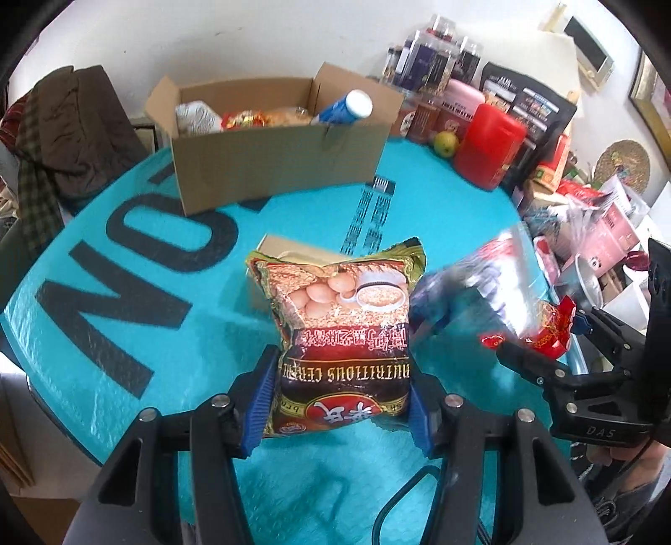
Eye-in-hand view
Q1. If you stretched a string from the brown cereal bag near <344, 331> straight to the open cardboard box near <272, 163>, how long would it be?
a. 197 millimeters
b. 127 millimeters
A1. a. 197 millimeters

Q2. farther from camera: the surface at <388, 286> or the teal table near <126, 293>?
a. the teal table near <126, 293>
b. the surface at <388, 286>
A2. a. the teal table near <126, 293>

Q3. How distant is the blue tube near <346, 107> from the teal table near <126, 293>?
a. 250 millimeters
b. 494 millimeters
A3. a. 250 millimeters

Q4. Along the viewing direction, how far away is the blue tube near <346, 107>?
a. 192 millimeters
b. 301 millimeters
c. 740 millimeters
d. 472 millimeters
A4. a. 192 millimeters

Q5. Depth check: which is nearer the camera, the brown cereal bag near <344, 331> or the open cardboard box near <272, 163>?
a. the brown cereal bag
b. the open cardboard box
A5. a. the brown cereal bag

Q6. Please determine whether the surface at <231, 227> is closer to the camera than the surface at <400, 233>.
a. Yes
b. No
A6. a. Yes

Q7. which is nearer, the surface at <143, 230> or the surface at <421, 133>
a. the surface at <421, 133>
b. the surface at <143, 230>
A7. b. the surface at <143, 230>

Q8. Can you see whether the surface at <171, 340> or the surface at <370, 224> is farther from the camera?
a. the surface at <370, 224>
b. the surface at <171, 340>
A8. a. the surface at <370, 224>

